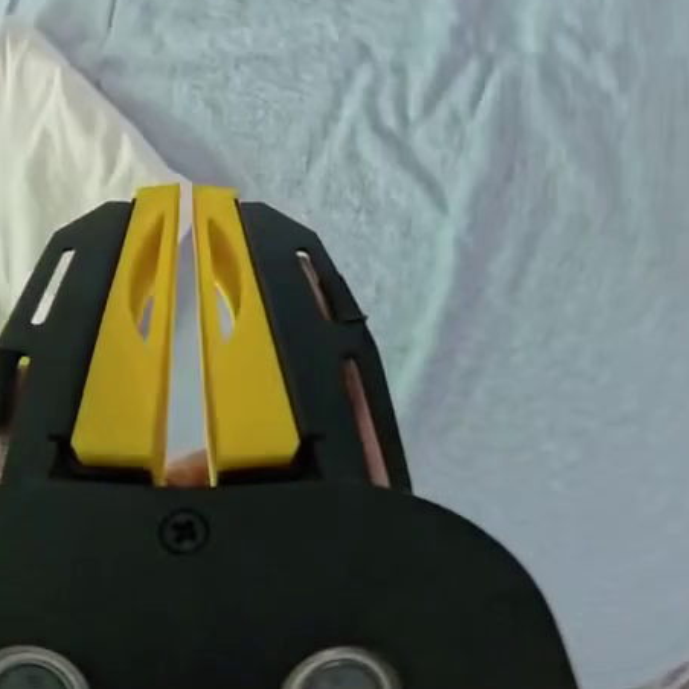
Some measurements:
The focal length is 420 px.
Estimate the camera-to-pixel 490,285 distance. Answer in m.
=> 0.165
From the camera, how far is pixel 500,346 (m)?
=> 0.170
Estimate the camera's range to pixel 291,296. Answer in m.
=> 0.086
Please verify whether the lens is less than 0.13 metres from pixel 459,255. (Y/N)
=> N
